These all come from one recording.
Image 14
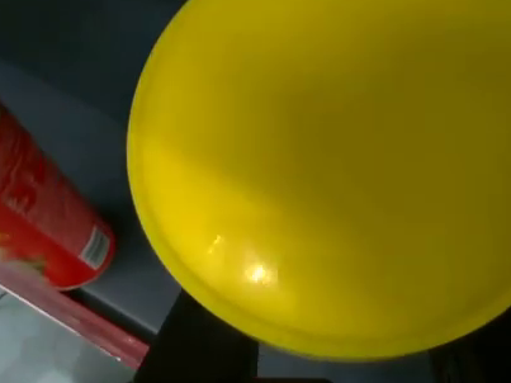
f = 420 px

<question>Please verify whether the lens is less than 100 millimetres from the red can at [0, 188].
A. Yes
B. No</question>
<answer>B. No</answer>
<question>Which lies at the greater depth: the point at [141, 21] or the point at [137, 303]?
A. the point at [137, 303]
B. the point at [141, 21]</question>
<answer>B. the point at [141, 21]</answer>
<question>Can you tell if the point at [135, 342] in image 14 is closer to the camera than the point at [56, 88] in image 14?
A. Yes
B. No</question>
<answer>A. Yes</answer>
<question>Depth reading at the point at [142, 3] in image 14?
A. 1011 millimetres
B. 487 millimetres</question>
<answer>B. 487 millimetres</answer>
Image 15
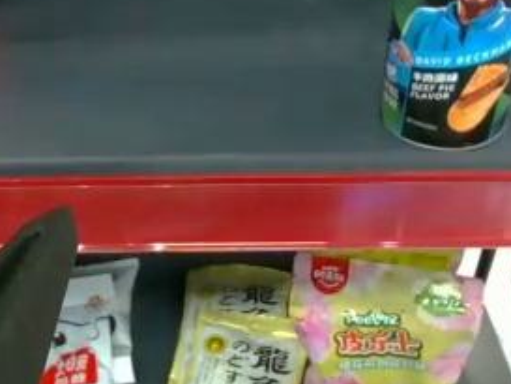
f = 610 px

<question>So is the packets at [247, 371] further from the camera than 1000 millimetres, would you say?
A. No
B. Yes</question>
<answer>A. No</answer>
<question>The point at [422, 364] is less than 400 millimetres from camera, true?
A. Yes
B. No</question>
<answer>B. No</answer>
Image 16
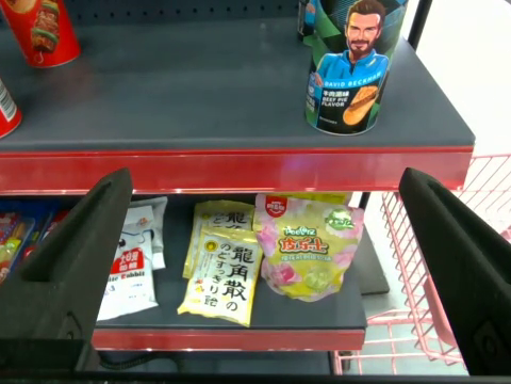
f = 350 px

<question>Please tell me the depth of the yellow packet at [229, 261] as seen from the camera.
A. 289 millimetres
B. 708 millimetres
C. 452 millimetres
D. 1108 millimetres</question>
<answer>B. 708 millimetres</answer>
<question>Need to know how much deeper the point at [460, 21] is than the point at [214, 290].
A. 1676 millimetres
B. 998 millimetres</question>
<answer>A. 1676 millimetres</answer>
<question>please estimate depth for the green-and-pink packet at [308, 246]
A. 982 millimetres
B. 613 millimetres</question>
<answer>B. 613 millimetres</answer>
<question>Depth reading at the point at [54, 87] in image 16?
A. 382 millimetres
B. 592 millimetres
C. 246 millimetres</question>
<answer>A. 382 millimetres</answer>
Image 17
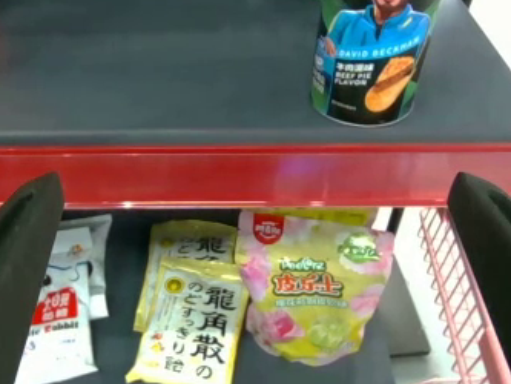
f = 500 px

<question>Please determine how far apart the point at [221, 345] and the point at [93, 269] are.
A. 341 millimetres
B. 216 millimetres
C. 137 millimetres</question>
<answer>B. 216 millimetres</answer>
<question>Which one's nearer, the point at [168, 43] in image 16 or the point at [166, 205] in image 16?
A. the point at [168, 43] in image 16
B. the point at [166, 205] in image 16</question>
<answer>A. the point at [168, 43] in image 16</answer>
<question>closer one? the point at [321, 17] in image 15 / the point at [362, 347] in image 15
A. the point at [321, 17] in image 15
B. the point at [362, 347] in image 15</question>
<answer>A. the point at [321, 17] in image 15</answer>
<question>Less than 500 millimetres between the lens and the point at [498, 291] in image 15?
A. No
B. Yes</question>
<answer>A. No</answer>
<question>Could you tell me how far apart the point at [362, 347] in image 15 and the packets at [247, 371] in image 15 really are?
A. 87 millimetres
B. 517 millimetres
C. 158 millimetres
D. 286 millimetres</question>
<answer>C. 158 millimetres</answer>
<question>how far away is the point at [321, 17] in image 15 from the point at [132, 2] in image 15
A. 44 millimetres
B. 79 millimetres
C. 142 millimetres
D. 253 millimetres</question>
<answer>C. 142 millimetres</answer>
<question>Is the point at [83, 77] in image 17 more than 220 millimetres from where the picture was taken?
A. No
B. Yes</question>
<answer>B. Yes</answer>
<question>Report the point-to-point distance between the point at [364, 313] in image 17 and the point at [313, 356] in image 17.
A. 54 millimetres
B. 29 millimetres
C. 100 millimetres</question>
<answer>C. 100 millimetres</answer>
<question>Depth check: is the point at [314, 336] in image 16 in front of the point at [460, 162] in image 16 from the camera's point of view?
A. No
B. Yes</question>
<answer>A. No</answer>
